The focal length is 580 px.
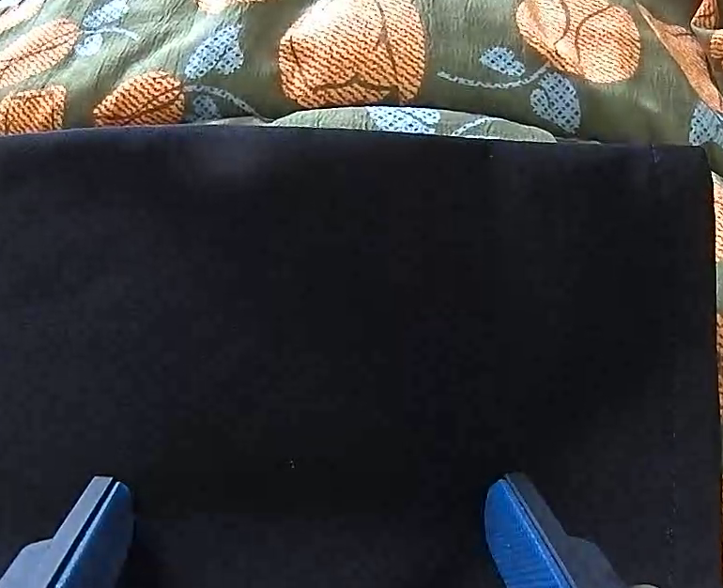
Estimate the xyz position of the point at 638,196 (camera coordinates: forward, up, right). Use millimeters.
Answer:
(116, 22, 61)

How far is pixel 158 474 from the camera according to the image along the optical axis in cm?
10.7

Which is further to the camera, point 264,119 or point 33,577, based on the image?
point 264,119

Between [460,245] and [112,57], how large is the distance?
135 mm

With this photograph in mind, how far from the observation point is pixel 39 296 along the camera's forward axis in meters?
0.122

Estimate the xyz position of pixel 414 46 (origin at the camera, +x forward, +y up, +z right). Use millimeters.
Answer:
(158, 72, 17)

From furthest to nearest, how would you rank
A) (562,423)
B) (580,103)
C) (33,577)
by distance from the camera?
(580,103) > (562,423) > (33,577)

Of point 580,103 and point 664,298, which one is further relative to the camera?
point 580,103

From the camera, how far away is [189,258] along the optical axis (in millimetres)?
121

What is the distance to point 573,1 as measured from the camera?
6.75 inches

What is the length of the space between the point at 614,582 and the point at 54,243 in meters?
0.137

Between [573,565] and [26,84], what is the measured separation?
0.212 m

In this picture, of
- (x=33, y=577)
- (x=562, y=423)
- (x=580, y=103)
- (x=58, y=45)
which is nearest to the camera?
(x=33, y=577)

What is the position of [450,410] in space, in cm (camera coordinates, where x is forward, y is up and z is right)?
(10.7, -2.2, 1.7)

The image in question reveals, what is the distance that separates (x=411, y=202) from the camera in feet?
0.392

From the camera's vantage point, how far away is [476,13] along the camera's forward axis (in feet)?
0.539

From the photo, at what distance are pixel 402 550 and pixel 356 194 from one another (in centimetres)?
7.2

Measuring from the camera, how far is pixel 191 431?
0.109 m

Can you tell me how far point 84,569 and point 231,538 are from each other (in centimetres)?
3.1

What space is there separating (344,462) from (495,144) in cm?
7.5

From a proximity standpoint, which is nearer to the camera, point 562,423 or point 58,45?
point 562,423

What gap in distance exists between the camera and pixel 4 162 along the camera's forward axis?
0.135m

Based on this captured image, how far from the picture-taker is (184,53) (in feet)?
0.540
